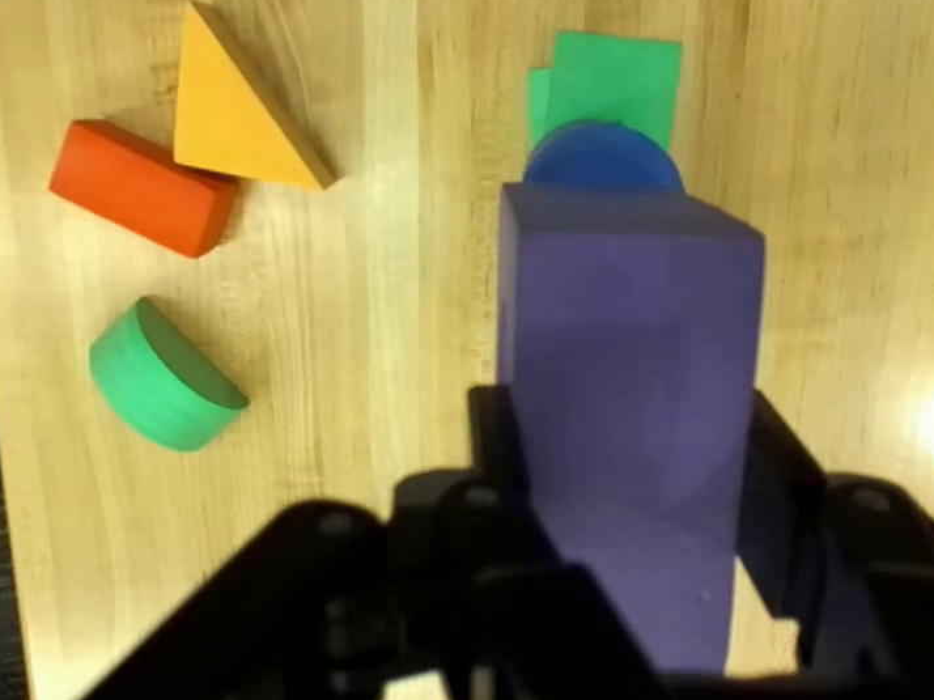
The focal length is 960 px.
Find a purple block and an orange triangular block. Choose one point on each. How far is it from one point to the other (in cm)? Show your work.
Purple block: at (633, 268), depth ≈ 15.2 cm
Orange triangular block: at (237, 138), depth ≈ 44.4 cm
Gap in the image plane ≈ 15.3 cm
Depth gap = 44.4 - 15.2 = 29.2 cm
Straight-line distance = √(gap in the image plane² + depth gap²) = √(15.3² + 29.2²) = 33.0 cm
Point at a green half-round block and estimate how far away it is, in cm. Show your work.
Location: (162, 384)
Opposite edges: (106, 330), (212, 437)
Span in pixels = √((212 - 106)² + (437 - 330)²) = 151 px
Real span ≈ 7.6 cm
Depth = focal length × real span / span in pixels = 960 × 7.6 / 151 = 48.3 cm
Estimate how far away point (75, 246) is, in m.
0.501
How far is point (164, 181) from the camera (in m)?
0.448
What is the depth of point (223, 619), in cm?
10.0
